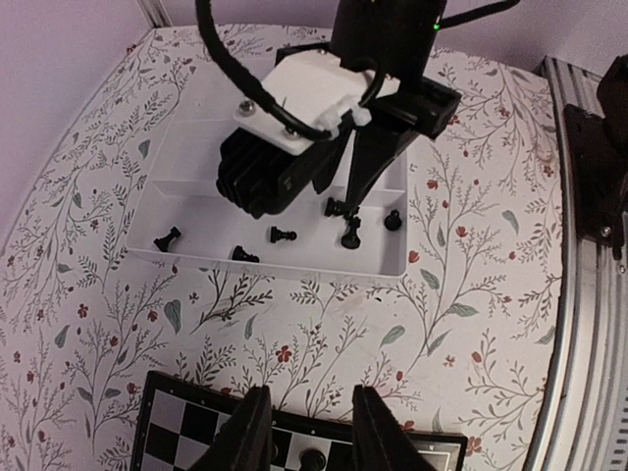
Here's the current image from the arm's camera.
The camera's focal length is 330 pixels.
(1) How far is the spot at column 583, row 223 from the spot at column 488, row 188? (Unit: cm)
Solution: 11.7 centimetres
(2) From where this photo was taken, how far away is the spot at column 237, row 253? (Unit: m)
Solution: 0.299 metres
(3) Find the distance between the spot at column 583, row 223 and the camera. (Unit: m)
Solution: 0.274 metres
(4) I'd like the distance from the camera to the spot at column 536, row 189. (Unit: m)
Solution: 0.306 metres
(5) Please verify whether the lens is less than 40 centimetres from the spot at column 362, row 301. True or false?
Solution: true
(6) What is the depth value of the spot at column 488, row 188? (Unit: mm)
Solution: 313 millimetres
